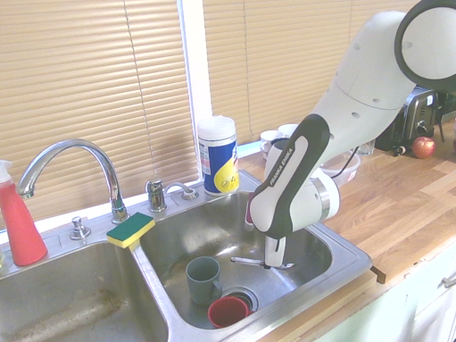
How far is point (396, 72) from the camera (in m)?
0.464
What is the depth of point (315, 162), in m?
0.539
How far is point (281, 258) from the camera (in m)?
0.740
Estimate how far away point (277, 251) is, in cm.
73.4
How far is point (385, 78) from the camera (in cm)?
46.9
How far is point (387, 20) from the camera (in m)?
0.458
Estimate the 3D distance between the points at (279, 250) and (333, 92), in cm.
36.7
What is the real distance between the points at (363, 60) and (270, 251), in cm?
43.9
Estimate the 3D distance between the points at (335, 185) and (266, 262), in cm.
22.7
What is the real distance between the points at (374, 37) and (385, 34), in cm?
1.4
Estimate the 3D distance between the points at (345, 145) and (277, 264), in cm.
34.3
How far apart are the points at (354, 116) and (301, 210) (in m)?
0.199
